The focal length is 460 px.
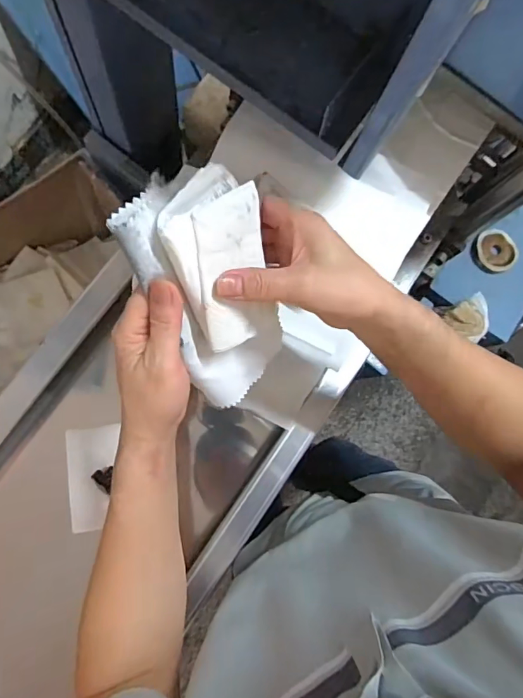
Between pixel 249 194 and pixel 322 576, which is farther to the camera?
pixel 322 576

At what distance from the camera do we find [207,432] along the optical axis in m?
1.126

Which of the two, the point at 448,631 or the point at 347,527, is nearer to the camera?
the point at 448,631

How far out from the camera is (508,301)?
30.92 inches

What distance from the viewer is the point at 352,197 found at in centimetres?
49.3

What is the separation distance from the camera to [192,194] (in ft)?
0.977

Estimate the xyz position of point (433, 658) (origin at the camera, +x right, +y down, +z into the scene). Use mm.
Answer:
(99, 179, 268)

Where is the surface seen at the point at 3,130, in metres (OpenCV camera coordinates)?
(-0.733, -0.620, 1.318)

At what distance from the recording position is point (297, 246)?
336mm

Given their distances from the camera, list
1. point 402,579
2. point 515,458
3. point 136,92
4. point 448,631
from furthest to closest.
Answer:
1. point 136,92
2. point 515,458
3. point 402,579
4. point 448,631

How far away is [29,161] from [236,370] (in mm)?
1415

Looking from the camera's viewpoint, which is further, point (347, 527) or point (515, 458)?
point (347, 527)

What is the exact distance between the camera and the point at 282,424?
52.5 cm

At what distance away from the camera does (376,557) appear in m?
0.398

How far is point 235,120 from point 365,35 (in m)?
0.143

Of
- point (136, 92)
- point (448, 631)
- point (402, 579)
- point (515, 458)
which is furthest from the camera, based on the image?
point (136, 92)

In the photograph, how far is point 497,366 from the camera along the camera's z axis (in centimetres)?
38.3

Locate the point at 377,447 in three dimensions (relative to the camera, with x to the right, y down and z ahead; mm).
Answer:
(381, 323, 1520)

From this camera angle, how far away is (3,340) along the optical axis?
0.856 metres

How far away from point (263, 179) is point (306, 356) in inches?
7.26

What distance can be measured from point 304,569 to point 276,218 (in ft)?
1.060

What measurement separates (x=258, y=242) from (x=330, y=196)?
18.9 cm

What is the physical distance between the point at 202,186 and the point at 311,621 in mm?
335
